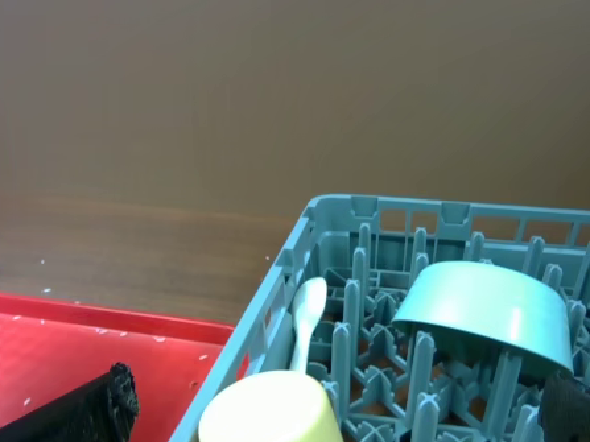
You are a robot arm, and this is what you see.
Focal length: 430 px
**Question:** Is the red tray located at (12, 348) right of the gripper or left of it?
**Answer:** Left.

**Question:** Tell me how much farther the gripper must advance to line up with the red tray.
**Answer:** 0.226 m.

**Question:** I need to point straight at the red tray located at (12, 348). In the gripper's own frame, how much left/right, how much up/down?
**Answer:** 0.290 m to the left, 0.176 m down.

